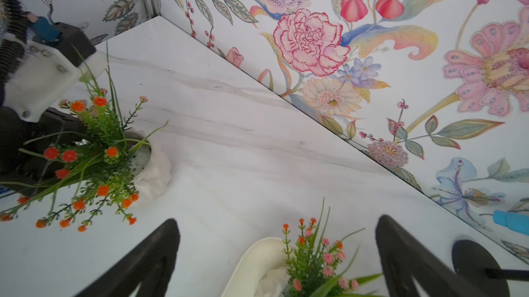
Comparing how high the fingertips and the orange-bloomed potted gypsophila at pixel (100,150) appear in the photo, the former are lower.
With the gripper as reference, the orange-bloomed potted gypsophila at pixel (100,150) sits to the left.
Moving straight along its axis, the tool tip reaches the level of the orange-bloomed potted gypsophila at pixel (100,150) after 0.110 m.
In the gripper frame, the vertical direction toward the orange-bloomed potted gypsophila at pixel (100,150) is down.
